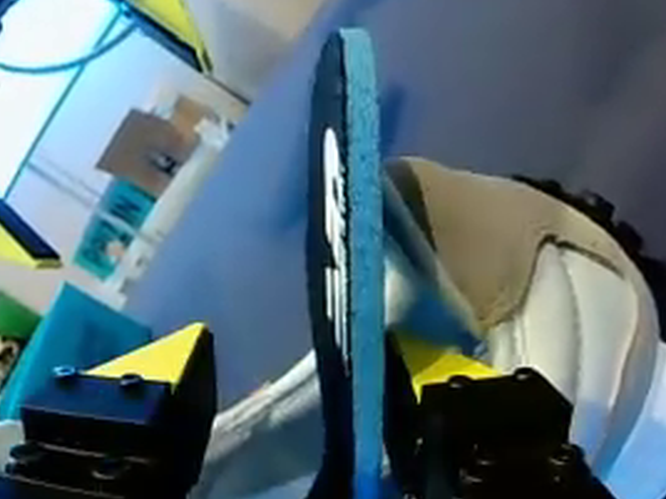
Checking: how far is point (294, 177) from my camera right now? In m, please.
0.541 meters.
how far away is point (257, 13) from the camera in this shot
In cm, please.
193.9 centimeters.
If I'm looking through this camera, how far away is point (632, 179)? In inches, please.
7.5 inches.
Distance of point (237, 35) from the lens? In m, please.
1.953 meters.
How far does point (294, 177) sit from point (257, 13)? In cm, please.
166.4 centimeters.
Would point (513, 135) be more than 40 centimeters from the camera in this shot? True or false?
False.
